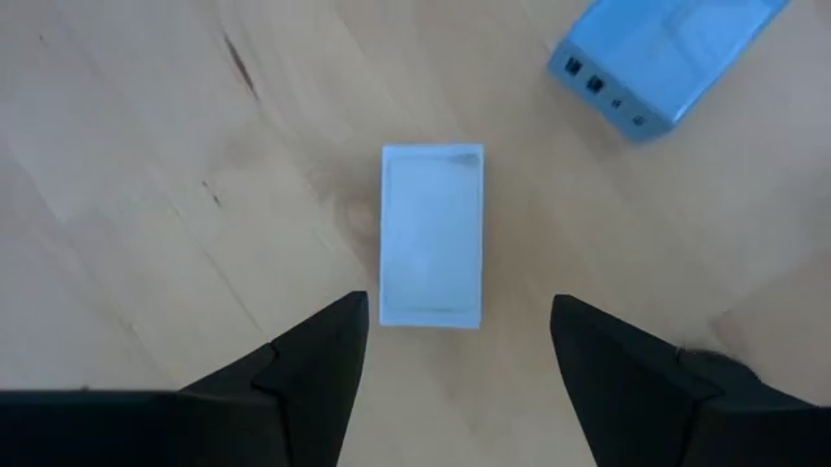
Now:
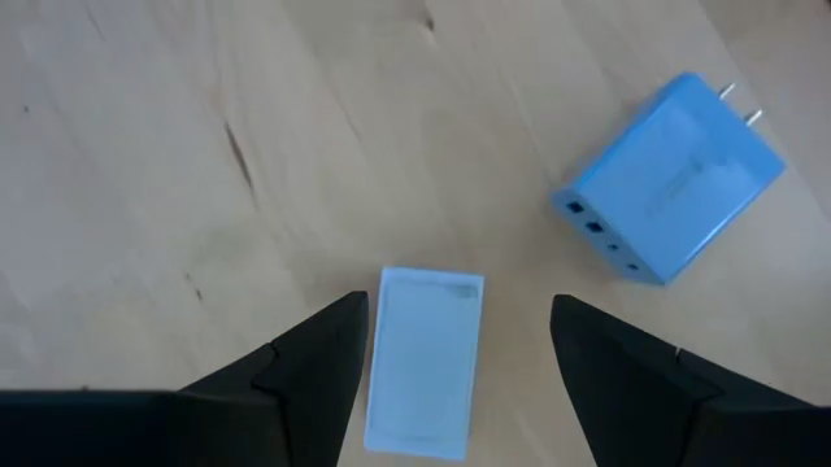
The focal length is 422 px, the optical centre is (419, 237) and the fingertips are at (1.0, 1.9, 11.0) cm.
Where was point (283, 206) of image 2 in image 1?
[286, 107]
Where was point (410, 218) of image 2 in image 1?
[409, 103]
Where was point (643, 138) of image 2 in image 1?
out of view
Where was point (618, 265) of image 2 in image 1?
[623, 123]
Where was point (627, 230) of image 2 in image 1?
[628, 75]
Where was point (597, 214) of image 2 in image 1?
[595, 64]
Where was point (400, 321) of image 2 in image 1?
[404, 195]
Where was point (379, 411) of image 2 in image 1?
[392, 286]
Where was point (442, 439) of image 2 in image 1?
[456, 309]
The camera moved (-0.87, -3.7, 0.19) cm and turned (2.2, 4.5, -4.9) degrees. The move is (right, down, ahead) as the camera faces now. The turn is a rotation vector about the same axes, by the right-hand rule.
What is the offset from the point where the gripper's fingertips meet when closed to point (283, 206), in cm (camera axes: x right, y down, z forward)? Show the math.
Match in image 1: (286, 107)
Lens distortion: small
Without the rotation = (286, 107) rotated by (-2.2, -4.5, 4.9) degrees = (262, 109)
Shift in y = 109 - 206 = -97 px
Pixels from centre = 109 - 237 = -128 px
Depth = (focal length × move down - pixels from centre × move ahead) / shift = (422 × (-3.7) - (-128) × 0.19) / (-97) = (-1561.4 - (-24.32)) / (-97) = -1537.08 / (-97) = 15.8 cm
Right of the camera = (x - centre x) × depth / focal length = (283 - 419) × 15.8 / 422 = -5.1 cm
Down from the camera = (y - centre y) × depth / focal length = (206 - 237) × 15.8 / 422 = -1.2 cm
Offset = (right, down, depth) - fingertips = (-5.1, -1.2, 15.8) - (1.0, 1.9, 11.0) = (-6.1, -3.1, 4.8) cm
Between the fingers? no
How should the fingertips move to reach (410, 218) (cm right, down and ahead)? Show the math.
Match in image 1: (409, 103)
Lens distortion: small
Without the rotation = (409, 103) rotated by (-2.2, -4.5, 4.9) degrees = (387, 118)
Shift in y = 118 - 218 = -100 px
Pixels from centre = 118 - 237 = -119 px
Depth = (focal length × move down - pixels from centre × move ahead) / shift = (422 × (-3.7) - (-119) × 0.19) / (-100) = (-1561.4 - (-22.61)) / (-100) = -1538.79 / (-100) = 15.4 cm
Right of the camera = (x - centre x) × depth / focal length = (410 - 419) × 15.4 / 422 = -0.3 cm
Down from the camera = (y - centre y) × depth / focal length = (218 - 237) × 15.4 / 422 = -0.7 cm
Offset = (right, down, depth) - fingertips = (-0.3, -0.7, 15.4) - (1.0, 1.9, 11.0) = (-1.3, -2.6, 4.4) cm
Between the fingers? no
